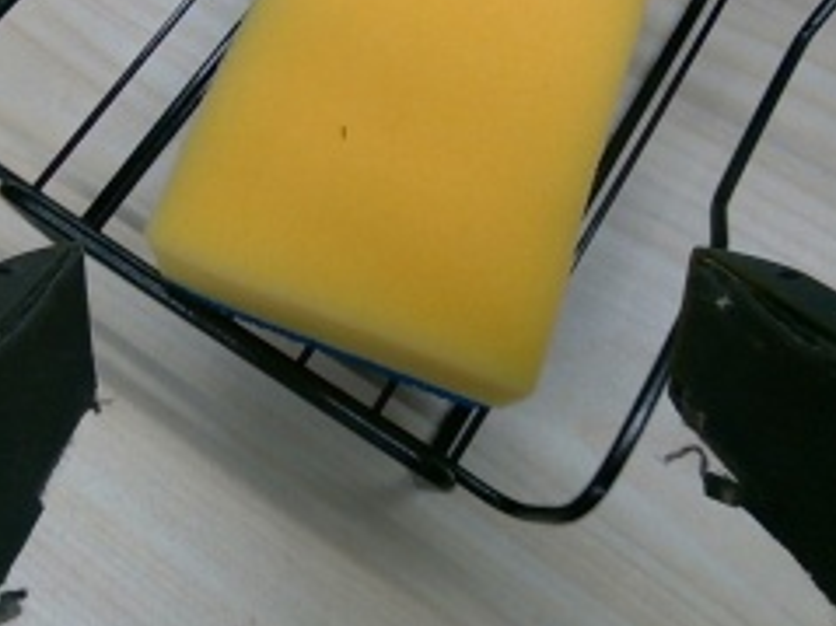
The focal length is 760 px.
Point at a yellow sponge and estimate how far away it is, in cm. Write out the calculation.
Pixel: (369, 211)
Endpoints: (238, 35), (599, 147)
Size in pixels = √((599 − 238)² + (147 − 35)²) = 378 px
Physical size ≈ 7.1 cm
Distance from the camera = focal length × physical size / size in pixels = 760 × 7.1 / 378 = 14.3 cm
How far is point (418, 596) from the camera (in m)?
0.170
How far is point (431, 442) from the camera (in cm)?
17.9
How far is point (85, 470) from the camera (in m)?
0.180
